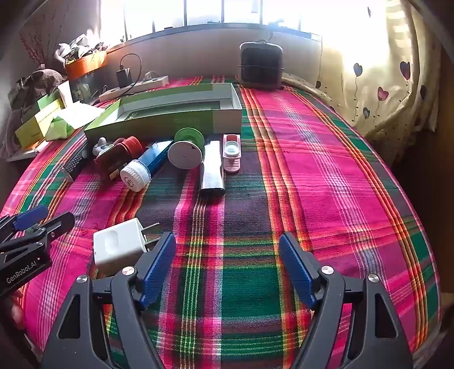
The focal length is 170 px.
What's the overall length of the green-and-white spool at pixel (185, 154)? 4.4 centimeters.
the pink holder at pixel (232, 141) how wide 1.7 centimeters.
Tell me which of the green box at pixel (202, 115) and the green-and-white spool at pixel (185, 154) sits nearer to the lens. The green-and-white spool.
